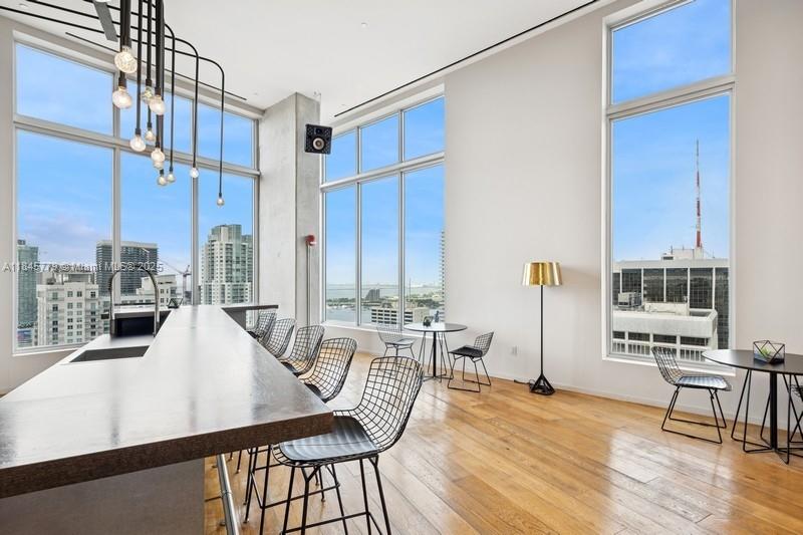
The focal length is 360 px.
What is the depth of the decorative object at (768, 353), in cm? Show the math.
Endpoints: (752, 350), (785, 350)
True size ≈ 28.3 cm
Size in the image = 785 - 752 = 33 px
Depth = focal length · true size / size in the image = 360 · 28.3 / 33 = 308.7 cm
